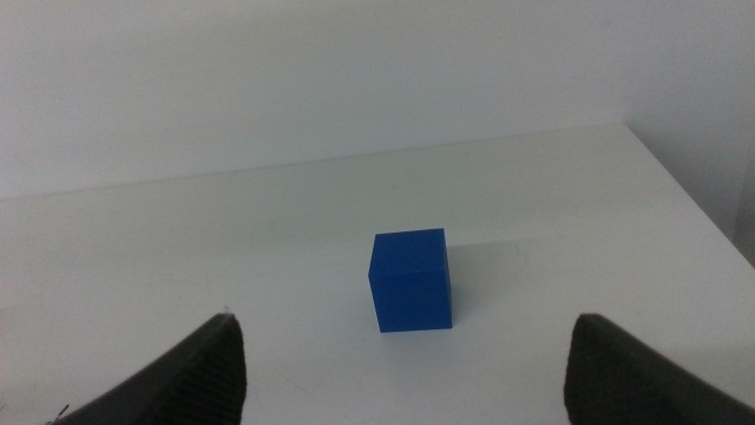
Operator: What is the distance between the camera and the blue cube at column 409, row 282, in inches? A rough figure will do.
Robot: The camera is 13 in from the blue cube at column 409, row 282.
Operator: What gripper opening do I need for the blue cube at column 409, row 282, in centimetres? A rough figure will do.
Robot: It's about 5 cm across.
